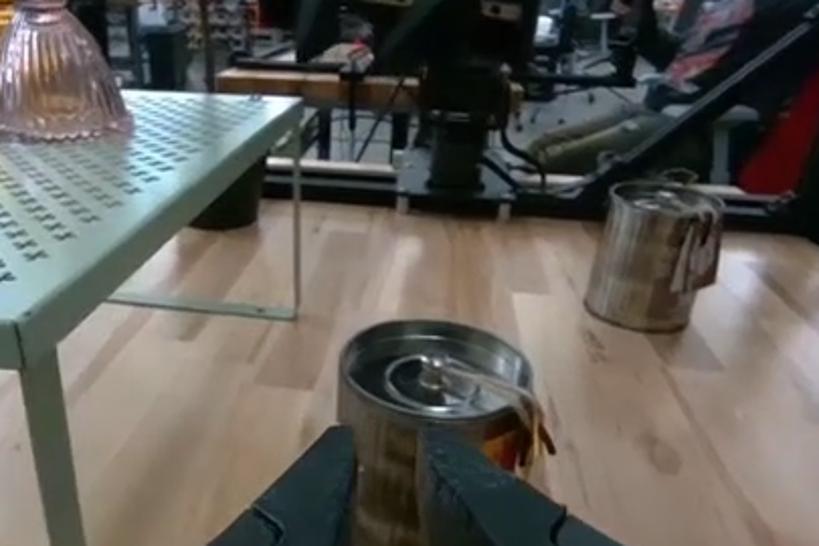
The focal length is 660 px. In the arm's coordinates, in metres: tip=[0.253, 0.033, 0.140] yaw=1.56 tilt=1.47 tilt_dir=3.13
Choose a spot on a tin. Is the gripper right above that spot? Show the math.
Tin: pixel (433, 373)
Going straight down, the gripper lands: below the image
Error right in the image ≈ 0.032 m
Error up in the image ≈ 0.141 m
Image right, in the arm's axes = (cos(yaw), sin(yaw)) = (cos(1.56), sin(1.56)) = (0.011, 1.000)
Image up, in the arm's axes = (-sin(yaw), cos(yaw)) = (-1.000, 0.011)
Move = error right × image right + error up × image up = 0.032 × (0.011, 1.000) + 0.141 × (-1.000, 0.011) = (-0.141, 0.034) m
Target = tip + move = (0.253, 0.033) + (-0.141, 0.034) = (0.112, 0.067) m
Length of the move = √((-0.141)² + 0.034²) = 0.145 m
Lined up (within 0.02 m)? 0.145 ≥ 0.02, so no
